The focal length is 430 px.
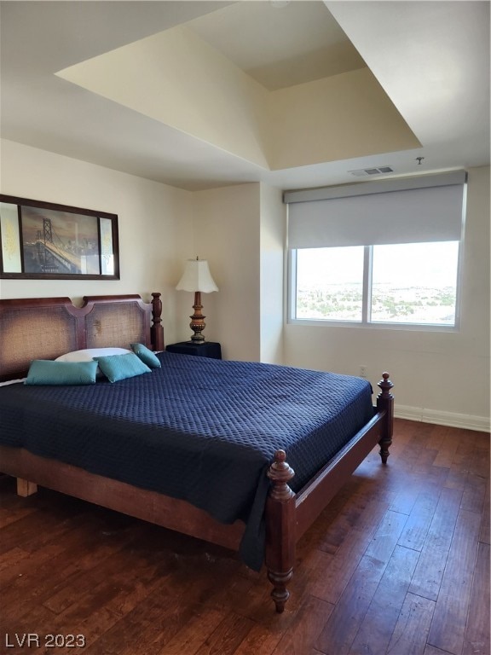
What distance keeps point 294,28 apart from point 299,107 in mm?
828

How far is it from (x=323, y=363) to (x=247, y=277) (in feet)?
4.02

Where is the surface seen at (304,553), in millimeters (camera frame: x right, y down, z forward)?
(291, 1112, 2096)

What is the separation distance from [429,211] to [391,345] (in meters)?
1.29

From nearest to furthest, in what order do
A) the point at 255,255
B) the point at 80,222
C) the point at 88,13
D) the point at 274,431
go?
the point at 88,13, the point at 274,431, the point at 80,222, the point at 255,255

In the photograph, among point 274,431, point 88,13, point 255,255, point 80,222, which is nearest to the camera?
point 88,13

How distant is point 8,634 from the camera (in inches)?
63.4

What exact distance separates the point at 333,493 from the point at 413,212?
9.27ft

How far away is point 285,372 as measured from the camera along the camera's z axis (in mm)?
3266

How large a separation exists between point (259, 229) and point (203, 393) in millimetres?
2142

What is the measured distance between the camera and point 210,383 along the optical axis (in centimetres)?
296

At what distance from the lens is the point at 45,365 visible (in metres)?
2.88

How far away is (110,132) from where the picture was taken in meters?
2.83

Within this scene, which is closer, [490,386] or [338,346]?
[490,386]

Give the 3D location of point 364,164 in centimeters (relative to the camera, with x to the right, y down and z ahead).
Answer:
(100, -137, 359)

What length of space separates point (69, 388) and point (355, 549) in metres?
1.94

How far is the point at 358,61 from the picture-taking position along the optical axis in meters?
3.21

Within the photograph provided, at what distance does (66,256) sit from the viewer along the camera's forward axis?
340cm

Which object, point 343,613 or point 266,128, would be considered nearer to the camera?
point 343,613

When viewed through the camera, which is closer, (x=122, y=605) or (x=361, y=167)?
(x=122, y=605)

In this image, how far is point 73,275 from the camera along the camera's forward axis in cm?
345

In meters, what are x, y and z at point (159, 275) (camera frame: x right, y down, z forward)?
(-0.88, -0.54, 4.36)

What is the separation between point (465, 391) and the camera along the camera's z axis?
3.85m
